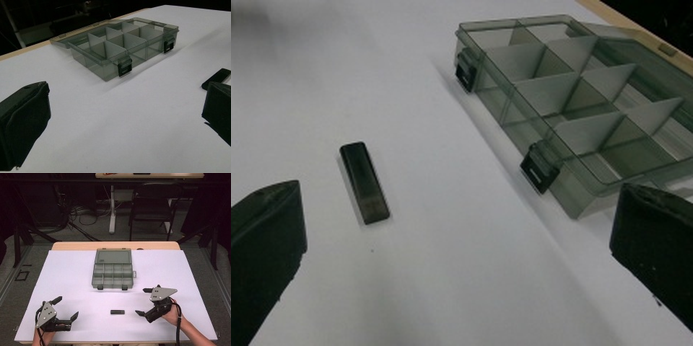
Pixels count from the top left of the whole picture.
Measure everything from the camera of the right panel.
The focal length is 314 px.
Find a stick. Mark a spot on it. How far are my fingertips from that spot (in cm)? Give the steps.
Where the fingertips would meet: at (454, 196), depth ≈ 11.2 cm
Stick: at (364, 182), depth ≈ 20.2 cm
Forward = object depth − fingertip depth = 20.2 − 11.2 = 9.0 cm
Right of the fingertips ≈ -5.0 cm
Down from the fingertips ≈ -0.3 cm
Distance = √(forward² + right² + down²) = √(9.0² + (-5.0)² + (-0.3)²) = 10.3 cm
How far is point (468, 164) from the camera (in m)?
0.231
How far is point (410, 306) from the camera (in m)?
0.163
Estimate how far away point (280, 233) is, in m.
0.074
